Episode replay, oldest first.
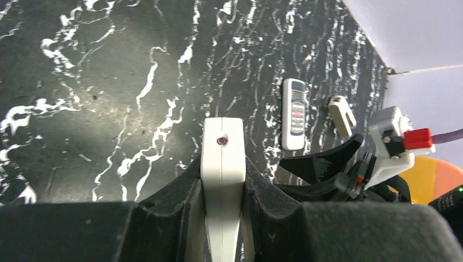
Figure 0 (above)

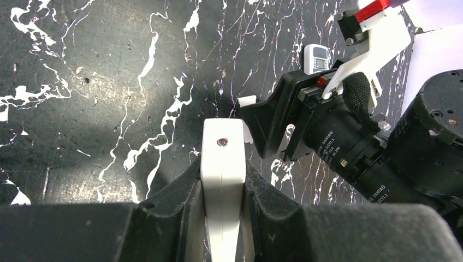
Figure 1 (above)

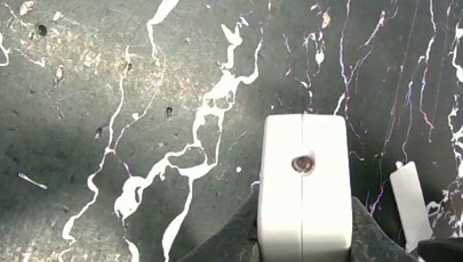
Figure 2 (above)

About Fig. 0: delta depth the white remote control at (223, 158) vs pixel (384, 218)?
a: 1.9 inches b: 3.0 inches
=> b
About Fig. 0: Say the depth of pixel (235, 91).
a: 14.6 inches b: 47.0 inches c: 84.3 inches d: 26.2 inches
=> a
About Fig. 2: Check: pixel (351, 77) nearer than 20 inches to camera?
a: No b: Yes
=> b
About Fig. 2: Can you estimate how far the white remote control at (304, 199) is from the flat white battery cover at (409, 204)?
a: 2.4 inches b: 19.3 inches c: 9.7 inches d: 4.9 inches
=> c
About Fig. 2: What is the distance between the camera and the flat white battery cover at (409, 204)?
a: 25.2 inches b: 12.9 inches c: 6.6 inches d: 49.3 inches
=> b
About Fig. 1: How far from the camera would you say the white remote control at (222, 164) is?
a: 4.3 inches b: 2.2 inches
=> a
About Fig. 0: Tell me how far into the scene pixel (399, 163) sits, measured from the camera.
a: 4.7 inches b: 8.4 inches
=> b
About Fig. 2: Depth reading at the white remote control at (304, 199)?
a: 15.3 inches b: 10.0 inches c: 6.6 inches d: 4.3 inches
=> d
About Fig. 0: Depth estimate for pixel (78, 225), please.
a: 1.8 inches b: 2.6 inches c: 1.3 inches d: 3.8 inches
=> c
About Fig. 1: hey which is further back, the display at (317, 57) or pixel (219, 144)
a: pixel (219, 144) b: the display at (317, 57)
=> b
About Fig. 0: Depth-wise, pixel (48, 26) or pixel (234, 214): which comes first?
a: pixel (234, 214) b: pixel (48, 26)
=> a
